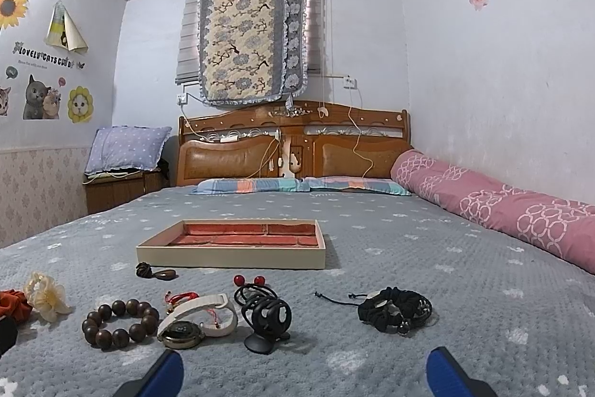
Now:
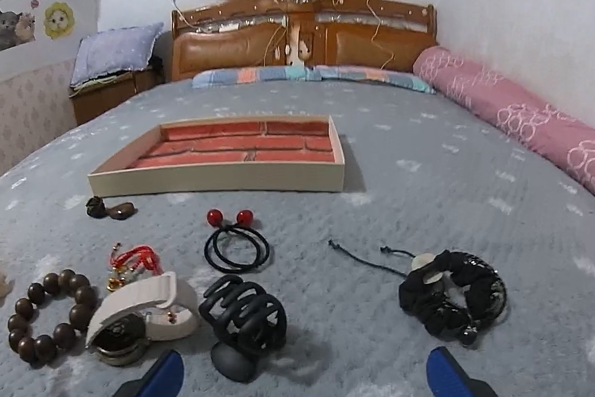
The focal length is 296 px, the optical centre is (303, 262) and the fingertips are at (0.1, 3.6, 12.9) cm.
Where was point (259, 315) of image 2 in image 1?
[276, 307]
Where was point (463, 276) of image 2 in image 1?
[399, 300]
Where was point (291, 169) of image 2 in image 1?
[288, 252]
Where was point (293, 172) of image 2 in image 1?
[289, 254]
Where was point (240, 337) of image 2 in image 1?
[267, 320]
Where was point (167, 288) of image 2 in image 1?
[221, 300]
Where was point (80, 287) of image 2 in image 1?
[147, 308]
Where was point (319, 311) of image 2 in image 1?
[310, 324]
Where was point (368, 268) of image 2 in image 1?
[340, 305]
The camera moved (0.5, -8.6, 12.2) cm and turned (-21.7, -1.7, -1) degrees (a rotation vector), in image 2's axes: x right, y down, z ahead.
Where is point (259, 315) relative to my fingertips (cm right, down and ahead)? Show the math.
Match in image 1: (276, 307)
Lens distortion: small
Without the rotation = (276, 307) rotated by (21.7, 1.7, 1) degrees = (285, 193)
Parallax in y = 193 - 315 = -122 px
Pixels from centre = 193 - 262 = -69 px
Depth = (focal length * move down - pixels from centre * move ahead) / parallax = (296 * (-8.6) - (-69) * 12.2) / (-122) = (-2545.6 - (-841.8)) / (-122) = -1703.8 / (-122) = 14.0 cm
Right of the camera = (x - centre x) * depth / focal length = (259 - 303) * 14.0 / 296 = -2.1 cm
Down from the camera = (y - centre y) * depth / focal length = (315 - 262) * 14.0 / 296 = 2.5 cm
From the fingertips = (right, down, depth) - fingertips = (-2.1, 2.5, 14.0) - (0.1, 3.6, 12.9) = (-2.2, -1.1, 1.1) cm
Between the fingers? maybe
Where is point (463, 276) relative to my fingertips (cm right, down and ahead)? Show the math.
Match in image 1: (399, 300)
Lens distortion: large, but it mostly cancels out here
Without the rotation = (399, 300) rotated by (21.7, 1.7, 1) degrees = (412, 188)
Parallax in y = 188 - 276 = -88 px
Pixels from centre = 188 - 262 = -74 px
Depth = (focal length * move down - pixels from centre * move ahead) / parallax = (296 * (-8.6) - (-74) * 12.2) / (-88) = (-2545.6 - (-902.8)) / (-88) = -1642.8 / (-88) = 18.7 cm
Right of the camera ~ 11.2 cm
Down from the camera ~ 1.0 cm
From the fingertips = (right, down, depth) - fingertips = (11.2, 1.0, 18.7) - (0.1, 3.6, 12.9) = (11.1, -2.6, 5.8) cm
Between the fingers? no
